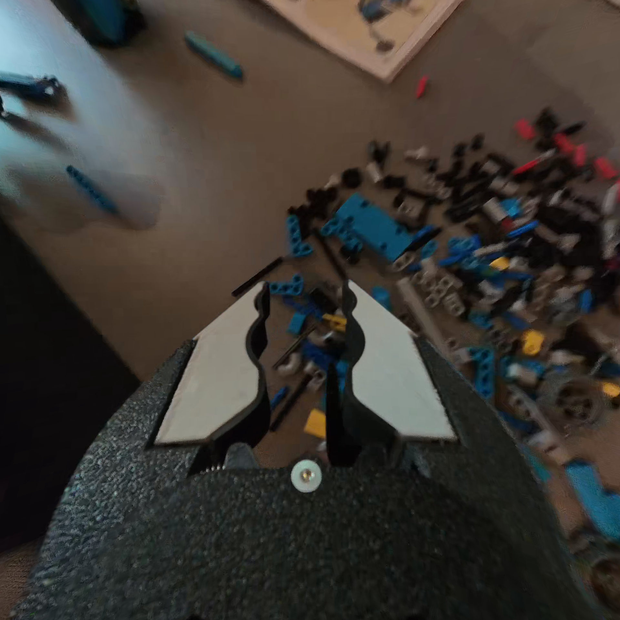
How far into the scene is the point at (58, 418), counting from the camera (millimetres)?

181 millimetres.

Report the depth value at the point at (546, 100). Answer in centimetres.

19.6 centimetres.

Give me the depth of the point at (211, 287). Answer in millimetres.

204 millimetres.

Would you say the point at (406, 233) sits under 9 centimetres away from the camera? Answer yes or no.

No.

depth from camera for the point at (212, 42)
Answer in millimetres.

238 millimetres.

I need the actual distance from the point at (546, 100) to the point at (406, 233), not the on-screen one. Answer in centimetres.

15.0 centimetres.

